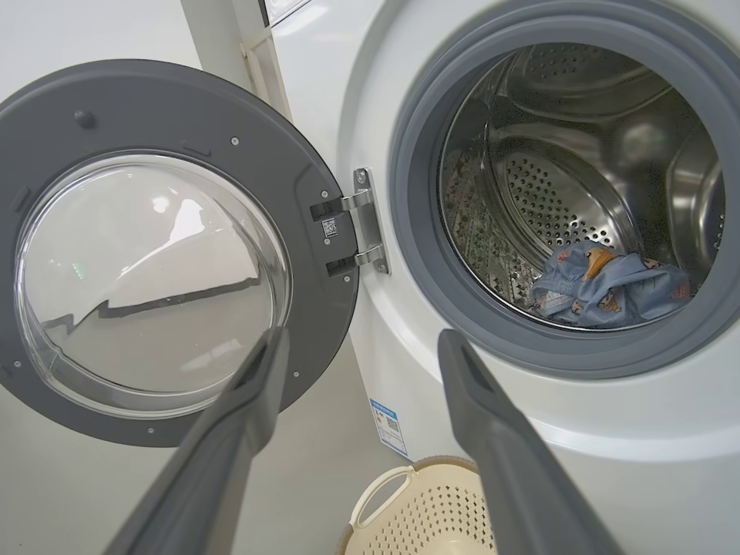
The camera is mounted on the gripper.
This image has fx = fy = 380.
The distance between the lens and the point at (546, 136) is 58.1 cm.
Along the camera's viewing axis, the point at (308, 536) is 56.8 cm out.
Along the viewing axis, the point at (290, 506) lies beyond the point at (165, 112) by 27.7 cm.
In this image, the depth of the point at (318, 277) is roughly 45.3 cm.
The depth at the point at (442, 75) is 32.7 cm.
